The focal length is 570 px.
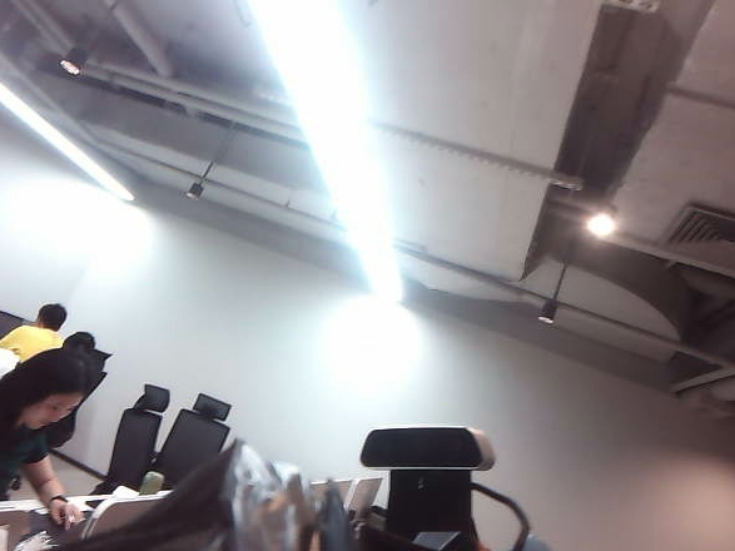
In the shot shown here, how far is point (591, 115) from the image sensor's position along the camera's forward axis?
117.78 inches

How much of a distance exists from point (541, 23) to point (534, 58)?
0.170m

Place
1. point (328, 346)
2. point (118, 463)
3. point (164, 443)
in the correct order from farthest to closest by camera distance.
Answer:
point (328, 346), point (164, 443), point (118, 463)

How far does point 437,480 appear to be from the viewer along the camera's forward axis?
12.64 inches

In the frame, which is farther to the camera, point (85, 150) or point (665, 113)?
point (85, 150)

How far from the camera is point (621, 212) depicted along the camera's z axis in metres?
3.312

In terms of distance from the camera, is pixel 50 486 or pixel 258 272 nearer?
pixel 50 486

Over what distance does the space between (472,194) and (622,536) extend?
9.578ft

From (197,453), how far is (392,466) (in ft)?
14.299

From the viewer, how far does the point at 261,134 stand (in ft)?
15.861

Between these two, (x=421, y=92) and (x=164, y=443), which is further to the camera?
(x=164, y=443)

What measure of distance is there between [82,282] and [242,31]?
2.993 meters

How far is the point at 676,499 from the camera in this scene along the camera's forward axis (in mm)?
4313

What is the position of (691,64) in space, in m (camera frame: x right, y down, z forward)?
(1.262, -0.822, 2.214)

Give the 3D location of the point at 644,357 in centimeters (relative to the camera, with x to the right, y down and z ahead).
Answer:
(232.2, 68.8, 479.1)

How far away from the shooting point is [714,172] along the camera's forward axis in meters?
2.708

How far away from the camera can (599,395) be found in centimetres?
467.4

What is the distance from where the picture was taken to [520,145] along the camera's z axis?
2.537 meters

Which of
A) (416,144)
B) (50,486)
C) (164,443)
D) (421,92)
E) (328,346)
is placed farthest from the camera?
(328,346)

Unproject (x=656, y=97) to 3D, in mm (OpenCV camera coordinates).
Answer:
(1340, -827, 2640)

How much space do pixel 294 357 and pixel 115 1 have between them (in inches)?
114.67

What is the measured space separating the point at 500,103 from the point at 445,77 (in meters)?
0.250

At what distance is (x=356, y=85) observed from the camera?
8.343 ft
